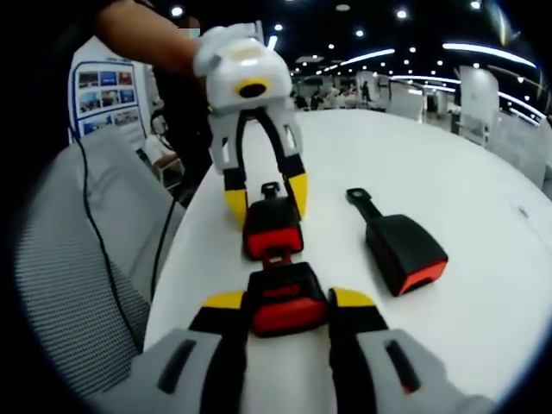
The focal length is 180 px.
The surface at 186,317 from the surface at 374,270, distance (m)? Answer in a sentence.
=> A straight line from the surface at 186,317 to the surface at 374,270 would be 0.160 metres long.
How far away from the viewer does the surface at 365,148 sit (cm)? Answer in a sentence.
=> The surface at 365,148 lies at roughly 38.9 centimetres from the camera.
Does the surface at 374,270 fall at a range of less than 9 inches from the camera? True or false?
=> True.
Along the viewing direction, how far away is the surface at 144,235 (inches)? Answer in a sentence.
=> The range from the camera to the surface at 144,235 is 6.8 inches.
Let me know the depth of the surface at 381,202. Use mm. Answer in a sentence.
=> The surface at 381,202 sits 208 millimetres from the camera.
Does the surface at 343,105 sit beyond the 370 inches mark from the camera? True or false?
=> False.
